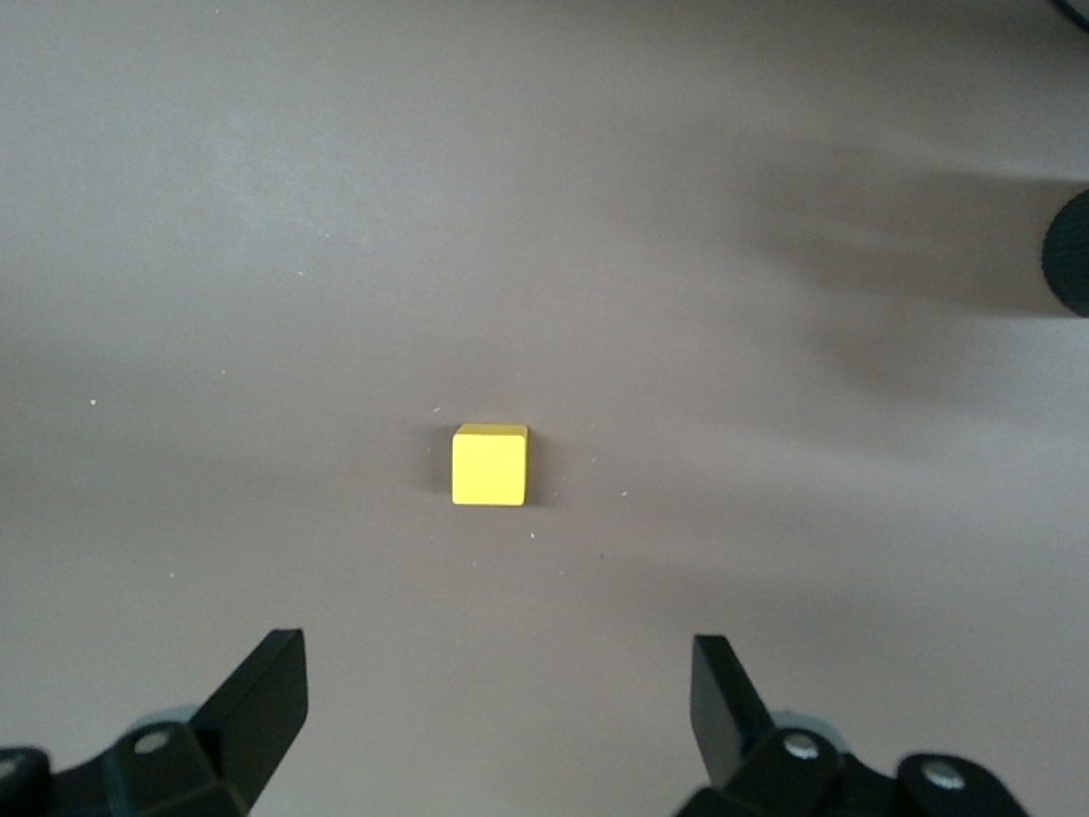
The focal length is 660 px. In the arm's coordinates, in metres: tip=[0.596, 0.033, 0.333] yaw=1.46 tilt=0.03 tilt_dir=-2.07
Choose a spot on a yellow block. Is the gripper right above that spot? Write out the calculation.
Yellow block: pixel (489, 451)
Spot straight below the gripper: (543, 443)
Offset right in the picture ≈ -0.034 m
Offset up in the picture ≈ 0.002 m
Picture right, in the arm's axes = (cos(yaw), sin(yaw)) = (cos(1.46), sin(1.46)) = (0.111, 0.994)
Picture up, in the arm's axes = (-sin(yaw), cos(yaw)) = (-0.994, 0.111)
Move = offset right × picture right + offset up × picture up = -0.034 × (0.111, 0.994) + 0.002 × (-0.994, 0.111) = (-0.006, -0.034) m
New position = tip + move = (0.596, 0.033) + (-0.006, -0.034) = (0.590, -0.001) m
Distance to move = √((-0.006)² + (-0.034)²) = 0.035 m
Lined up (within 0.02 m)? 0.035 ≥ 0.02, so no
